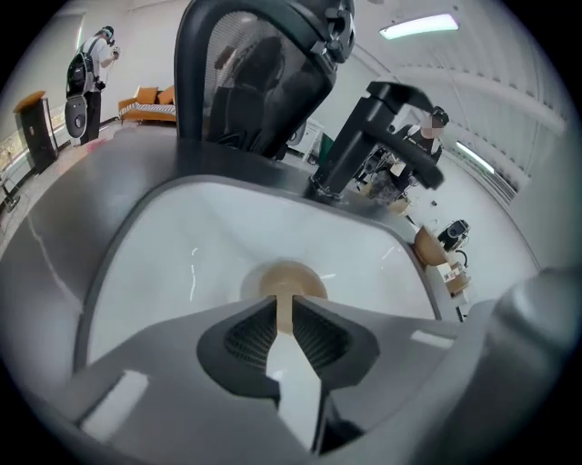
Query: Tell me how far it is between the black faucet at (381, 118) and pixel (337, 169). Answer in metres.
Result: roughly 0.089m
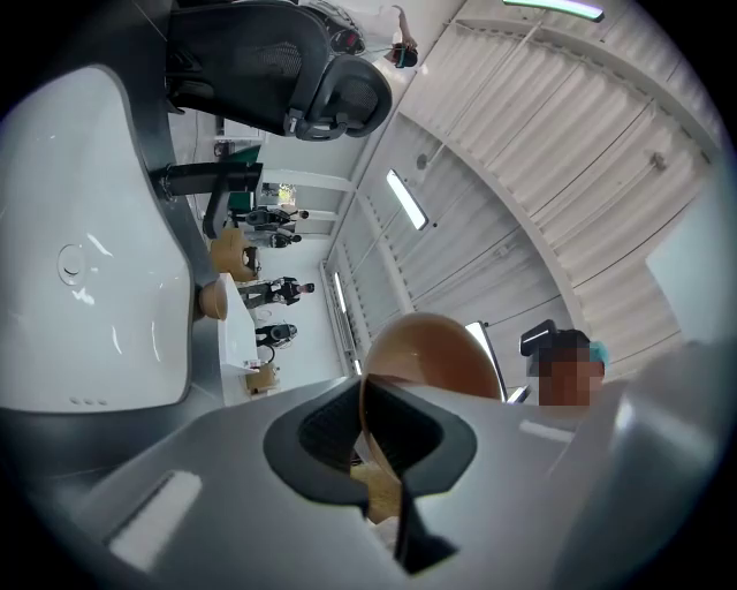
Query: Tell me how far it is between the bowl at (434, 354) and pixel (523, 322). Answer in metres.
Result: roughly 1.845m
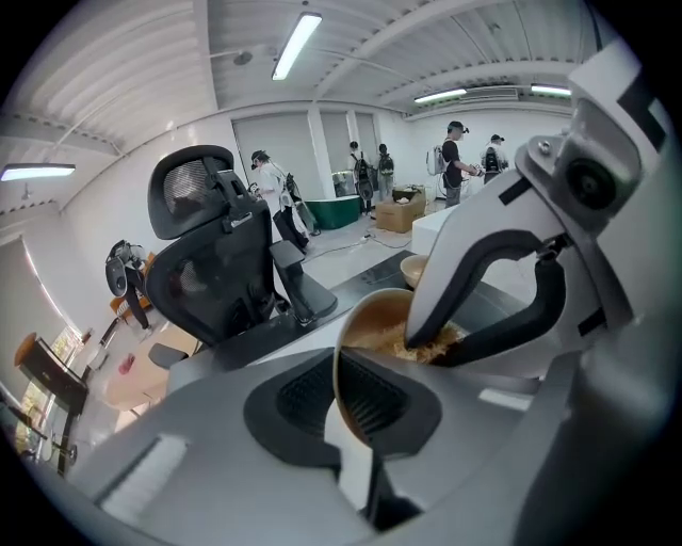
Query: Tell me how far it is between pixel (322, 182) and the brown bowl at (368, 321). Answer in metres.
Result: roughly 3.679m
